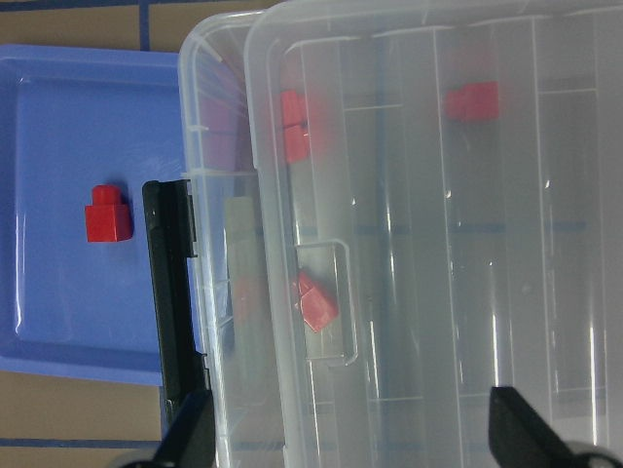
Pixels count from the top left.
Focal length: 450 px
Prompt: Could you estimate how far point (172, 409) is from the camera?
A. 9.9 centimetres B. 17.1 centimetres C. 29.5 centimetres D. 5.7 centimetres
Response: C. 29.5 centimetres

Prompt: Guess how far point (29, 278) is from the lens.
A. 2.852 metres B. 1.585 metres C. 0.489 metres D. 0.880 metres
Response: C. 0.489 metres

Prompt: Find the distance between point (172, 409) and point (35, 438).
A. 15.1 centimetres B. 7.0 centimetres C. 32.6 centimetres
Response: C. 32.6 centimetres

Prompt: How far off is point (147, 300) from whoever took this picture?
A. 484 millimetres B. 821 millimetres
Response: A. 484 millimetres

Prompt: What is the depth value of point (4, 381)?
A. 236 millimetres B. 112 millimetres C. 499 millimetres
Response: C. 499 millimetres

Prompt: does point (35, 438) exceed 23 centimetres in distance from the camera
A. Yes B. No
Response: A. Yes

